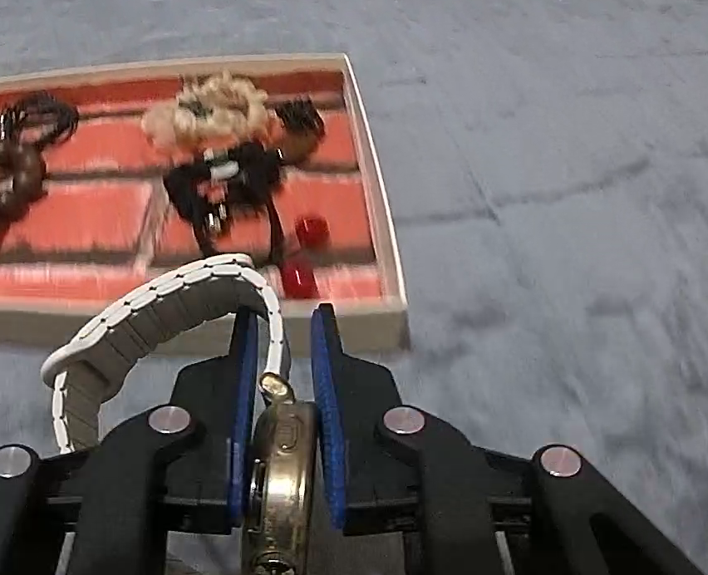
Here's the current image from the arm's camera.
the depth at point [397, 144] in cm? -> 33.6 cm
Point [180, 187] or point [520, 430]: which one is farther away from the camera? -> Point [180, 187]
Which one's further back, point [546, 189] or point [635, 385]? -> Point [546, 189]
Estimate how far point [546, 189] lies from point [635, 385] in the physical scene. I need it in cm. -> 14.3 cm
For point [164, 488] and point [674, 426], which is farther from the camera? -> Point [674, 426]
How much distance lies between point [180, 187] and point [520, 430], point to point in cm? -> 21.9 cm
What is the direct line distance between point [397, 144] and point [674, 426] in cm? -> 24.6 cm
